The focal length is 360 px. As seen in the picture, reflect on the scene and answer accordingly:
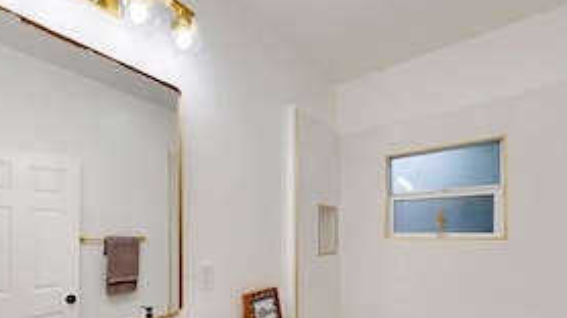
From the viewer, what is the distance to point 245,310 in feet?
4.64

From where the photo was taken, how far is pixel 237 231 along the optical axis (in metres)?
1.46

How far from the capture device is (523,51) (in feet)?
6.72

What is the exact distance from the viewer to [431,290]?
78.1 inches

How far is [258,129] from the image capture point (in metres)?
1.66

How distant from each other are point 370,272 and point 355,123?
3.01 ft

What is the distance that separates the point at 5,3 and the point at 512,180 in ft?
7.00

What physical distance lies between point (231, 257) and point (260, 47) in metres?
0.97

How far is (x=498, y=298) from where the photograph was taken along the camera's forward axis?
185 cm

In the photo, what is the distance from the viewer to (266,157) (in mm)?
1681

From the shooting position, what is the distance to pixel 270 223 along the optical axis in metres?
1.65

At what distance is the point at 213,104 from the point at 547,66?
1.58 m

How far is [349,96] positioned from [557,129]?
1.03 metres

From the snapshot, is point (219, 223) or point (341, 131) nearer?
point (219, 223)

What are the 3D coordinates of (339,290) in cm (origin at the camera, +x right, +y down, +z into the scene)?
(32, 86, 219)

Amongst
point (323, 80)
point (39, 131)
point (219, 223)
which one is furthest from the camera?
point (323, 80)

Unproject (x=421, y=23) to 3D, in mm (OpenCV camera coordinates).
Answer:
(608, -597, 2014)

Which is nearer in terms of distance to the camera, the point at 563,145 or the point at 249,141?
the point at 249,141

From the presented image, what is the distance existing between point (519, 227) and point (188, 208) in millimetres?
1601

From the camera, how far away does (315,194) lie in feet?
6.50

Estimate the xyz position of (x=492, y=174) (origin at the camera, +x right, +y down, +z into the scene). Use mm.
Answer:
(1023, 129, 2044)

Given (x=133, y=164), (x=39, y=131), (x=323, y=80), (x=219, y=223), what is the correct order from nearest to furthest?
(x=39, y=131) → (x=133, y=164) → (x=219, y=223) → (x=323, y=80)

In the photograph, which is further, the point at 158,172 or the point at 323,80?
the point at 323,80
